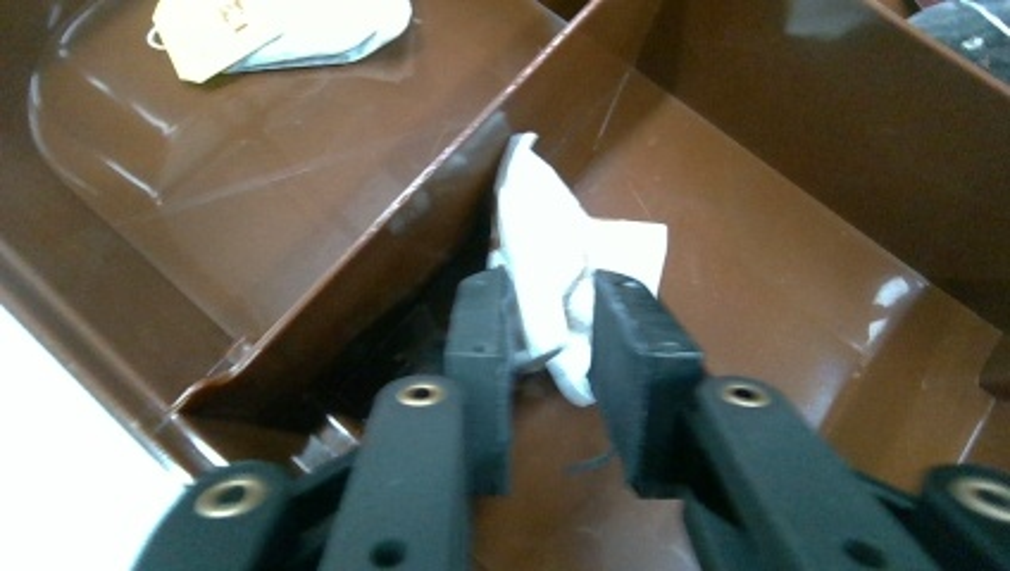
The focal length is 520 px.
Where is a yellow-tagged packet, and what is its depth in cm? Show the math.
Pixel: (279, 29)
Opposite edges: (160, 41), (389, 41)
Size in the image = 389 - 160 = 229 px
Real size ≈ 5.8 cm
Distance from the camera = focal length × real size / size in the image = 520 × 5.8 / 229 = 13.2 cm
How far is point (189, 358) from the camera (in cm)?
8.7
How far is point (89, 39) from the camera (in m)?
0.134
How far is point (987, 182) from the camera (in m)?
0.100
